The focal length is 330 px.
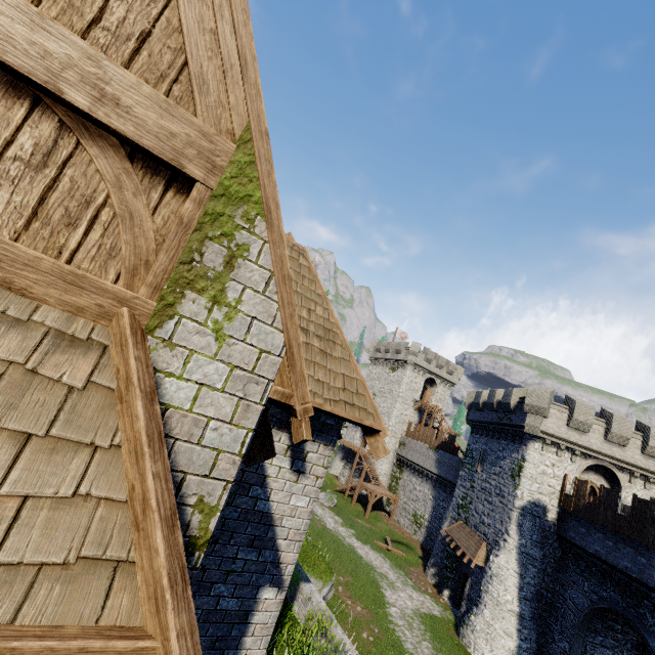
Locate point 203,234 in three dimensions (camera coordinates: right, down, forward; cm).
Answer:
(-85, -63, 223)

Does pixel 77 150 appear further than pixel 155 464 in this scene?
Yes

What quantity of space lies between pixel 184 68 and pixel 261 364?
84.7 inches

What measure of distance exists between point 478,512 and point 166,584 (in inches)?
1204

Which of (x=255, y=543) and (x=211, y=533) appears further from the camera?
(x=255, y=543)

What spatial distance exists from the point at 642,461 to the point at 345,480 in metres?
35.8

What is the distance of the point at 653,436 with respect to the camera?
21828 millimetres

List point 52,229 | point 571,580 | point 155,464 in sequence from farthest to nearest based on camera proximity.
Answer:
1. point 571,580
2. point 52,229
3. point 155,464

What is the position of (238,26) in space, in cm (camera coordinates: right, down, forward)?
(-64, -217, 236)

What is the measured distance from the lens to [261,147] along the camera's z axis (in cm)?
242

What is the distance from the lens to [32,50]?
182cm

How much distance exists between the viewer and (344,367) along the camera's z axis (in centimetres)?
628

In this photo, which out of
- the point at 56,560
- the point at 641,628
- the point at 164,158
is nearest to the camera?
the point at 56,560

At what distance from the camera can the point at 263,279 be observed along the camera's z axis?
2.42m

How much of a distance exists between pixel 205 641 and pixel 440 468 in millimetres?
36616

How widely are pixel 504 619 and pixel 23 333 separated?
2817 centimetres

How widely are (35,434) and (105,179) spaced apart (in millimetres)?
1515

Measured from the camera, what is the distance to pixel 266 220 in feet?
7.97

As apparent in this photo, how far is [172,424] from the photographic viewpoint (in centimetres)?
211

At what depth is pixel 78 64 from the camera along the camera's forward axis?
6.31 ft

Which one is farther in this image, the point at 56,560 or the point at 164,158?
the point at 164,158

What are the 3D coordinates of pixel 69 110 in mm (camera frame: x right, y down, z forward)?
(-1549, -1303, 1963)

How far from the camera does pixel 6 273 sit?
69.0 inches
